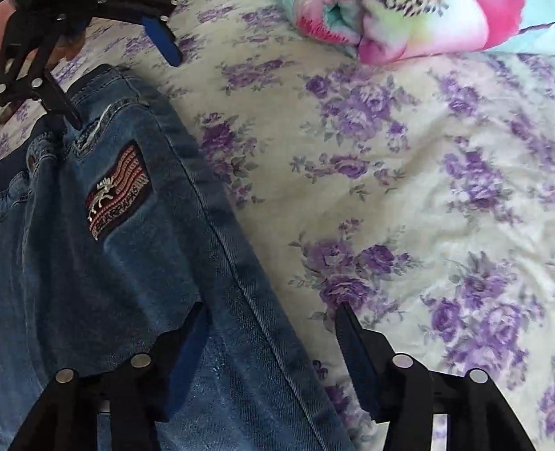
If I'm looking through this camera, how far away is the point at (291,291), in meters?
0.131 m
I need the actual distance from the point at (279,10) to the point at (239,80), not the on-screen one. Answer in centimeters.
13.3 cm
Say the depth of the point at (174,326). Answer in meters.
0.118 m
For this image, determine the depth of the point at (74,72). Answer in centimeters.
26.6 cm
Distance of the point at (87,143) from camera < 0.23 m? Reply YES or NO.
YES
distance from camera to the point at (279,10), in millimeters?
226 mm
